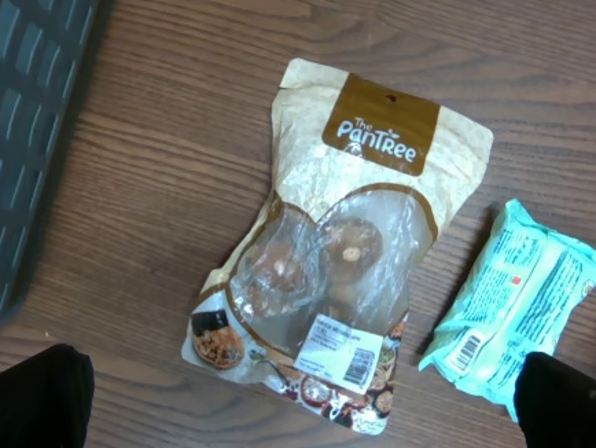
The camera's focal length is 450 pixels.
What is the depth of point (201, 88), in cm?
32.4
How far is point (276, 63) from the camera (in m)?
0.325
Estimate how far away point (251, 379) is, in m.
0.287
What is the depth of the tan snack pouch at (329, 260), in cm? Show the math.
Real size ≈ 21.9 cm
Edge pixels: (278, 392), (397, 90)
Size in the image = √((397 − 278)² + (392 − 90)²) = 325 px
Depth = focal length × real size ÷ size in the image = 450 × 21.9 ÷ 325 = 30.3 cm
